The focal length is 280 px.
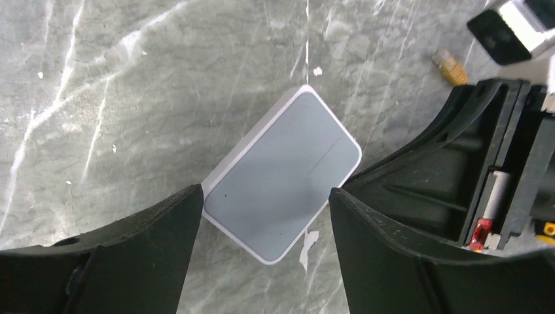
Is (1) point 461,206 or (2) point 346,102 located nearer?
(1) point 461,206

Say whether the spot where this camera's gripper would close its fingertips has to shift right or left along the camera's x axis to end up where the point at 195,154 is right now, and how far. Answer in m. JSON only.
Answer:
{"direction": "left", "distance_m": 0.045}

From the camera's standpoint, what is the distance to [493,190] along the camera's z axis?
0.158m

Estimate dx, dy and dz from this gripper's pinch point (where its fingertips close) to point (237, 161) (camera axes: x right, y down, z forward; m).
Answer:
(-0.017, -0.016, 0.018)

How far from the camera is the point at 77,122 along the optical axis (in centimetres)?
15.3

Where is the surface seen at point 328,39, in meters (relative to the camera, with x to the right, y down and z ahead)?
(0.037, -0.087, 0.205)

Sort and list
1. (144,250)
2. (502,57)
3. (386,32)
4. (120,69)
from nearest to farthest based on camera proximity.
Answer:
1. (144,250)
2. (120,69)
3. (502,57)
4. (386,32)

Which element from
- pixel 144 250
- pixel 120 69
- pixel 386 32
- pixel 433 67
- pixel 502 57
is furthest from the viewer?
pixel 433 67

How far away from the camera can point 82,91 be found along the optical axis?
0.152 meters

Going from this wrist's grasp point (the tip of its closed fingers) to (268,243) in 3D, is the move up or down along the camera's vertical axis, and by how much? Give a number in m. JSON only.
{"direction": "down", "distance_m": 0.037}

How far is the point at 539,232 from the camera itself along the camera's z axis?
1.055 feet

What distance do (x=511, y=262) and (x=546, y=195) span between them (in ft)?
0.547

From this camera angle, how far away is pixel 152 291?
9.2 centimetres

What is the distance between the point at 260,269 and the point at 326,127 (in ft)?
0.370

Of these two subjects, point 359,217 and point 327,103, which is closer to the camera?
point 359,217

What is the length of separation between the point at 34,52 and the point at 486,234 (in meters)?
0.266

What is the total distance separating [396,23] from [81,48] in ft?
0.727

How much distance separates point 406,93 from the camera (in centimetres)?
23.9

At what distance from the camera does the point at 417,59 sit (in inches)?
9.41

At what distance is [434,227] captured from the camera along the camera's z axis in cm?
17.9

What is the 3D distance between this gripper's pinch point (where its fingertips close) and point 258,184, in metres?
0.024

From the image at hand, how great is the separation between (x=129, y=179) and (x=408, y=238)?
0.496 ft

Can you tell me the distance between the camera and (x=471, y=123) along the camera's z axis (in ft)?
0.513

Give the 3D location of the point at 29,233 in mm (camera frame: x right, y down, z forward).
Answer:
(-133, 40, 151)

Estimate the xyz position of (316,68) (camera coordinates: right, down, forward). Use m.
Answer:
(0.029, -0.065, 0.204)

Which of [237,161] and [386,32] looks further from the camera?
[386,32]

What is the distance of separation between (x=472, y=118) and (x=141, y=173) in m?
0.192
